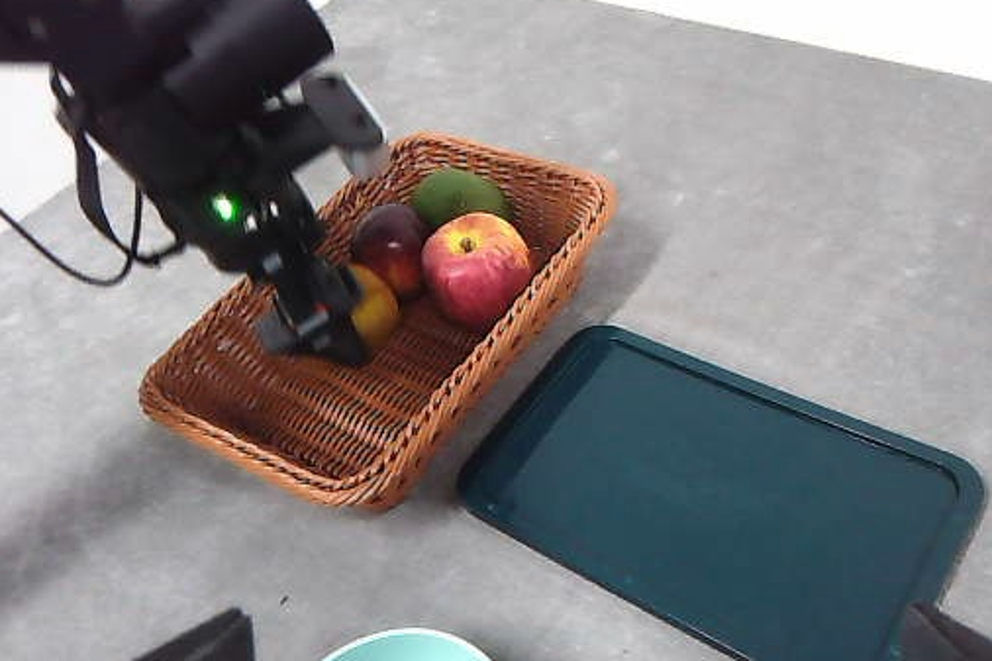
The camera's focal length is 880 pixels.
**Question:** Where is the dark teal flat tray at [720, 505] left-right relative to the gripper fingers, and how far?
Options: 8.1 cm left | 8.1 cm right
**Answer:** 8.1 cm right

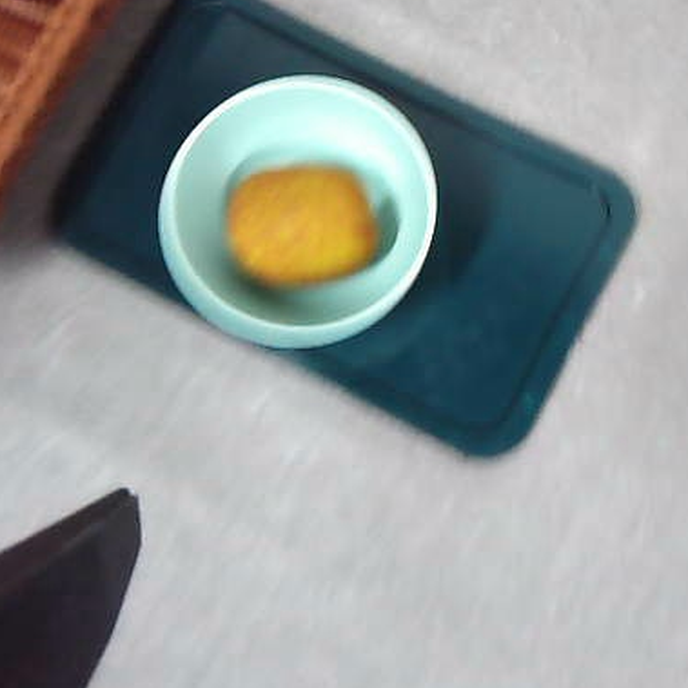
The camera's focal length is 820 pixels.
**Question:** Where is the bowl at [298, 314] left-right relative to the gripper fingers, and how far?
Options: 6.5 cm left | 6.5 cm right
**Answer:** 6.5 cm left

